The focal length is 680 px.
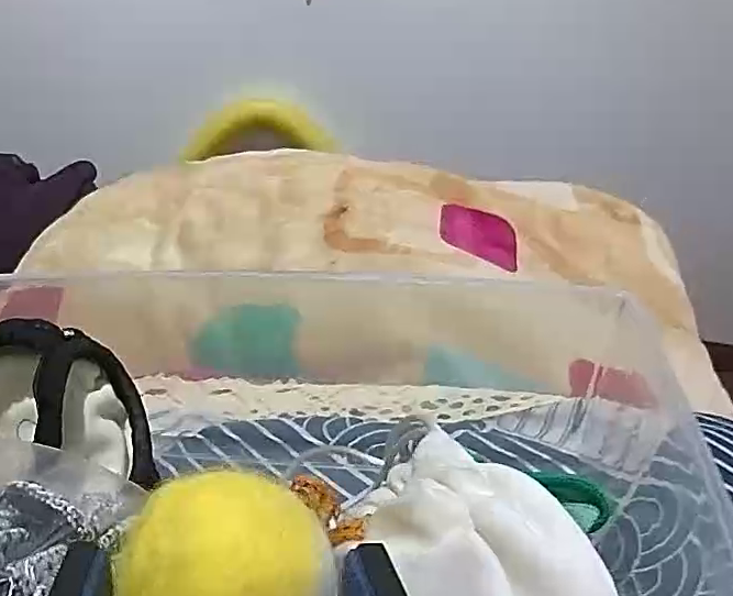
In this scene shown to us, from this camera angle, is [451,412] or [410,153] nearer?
[451,412]

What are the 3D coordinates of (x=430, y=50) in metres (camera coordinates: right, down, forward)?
(0.152, -0.526, 1.382)

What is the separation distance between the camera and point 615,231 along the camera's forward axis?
74.7 centimetres

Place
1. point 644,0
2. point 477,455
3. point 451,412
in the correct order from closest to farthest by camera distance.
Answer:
point 477,455 → point 451,412 → point 644,0

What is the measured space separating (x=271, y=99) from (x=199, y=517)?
4.633 ft

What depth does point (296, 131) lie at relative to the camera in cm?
144.4

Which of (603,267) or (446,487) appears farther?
(603,267)

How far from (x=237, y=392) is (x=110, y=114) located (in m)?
1.364

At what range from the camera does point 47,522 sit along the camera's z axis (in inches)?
4.81

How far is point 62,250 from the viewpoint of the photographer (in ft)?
2.053

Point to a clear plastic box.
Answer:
(724, 551)

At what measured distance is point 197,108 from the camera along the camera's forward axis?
4.736 feet

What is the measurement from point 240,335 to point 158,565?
146 millimetres

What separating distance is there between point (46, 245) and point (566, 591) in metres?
0.640

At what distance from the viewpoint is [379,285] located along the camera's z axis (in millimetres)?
236

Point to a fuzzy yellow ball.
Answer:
[219, 578]

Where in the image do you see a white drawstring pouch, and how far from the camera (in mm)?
[493,551], 118 mm

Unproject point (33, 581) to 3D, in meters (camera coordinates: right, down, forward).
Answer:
(-0.061, 0.052, 0.107)

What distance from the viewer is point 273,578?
110mm

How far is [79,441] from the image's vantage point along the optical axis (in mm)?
210
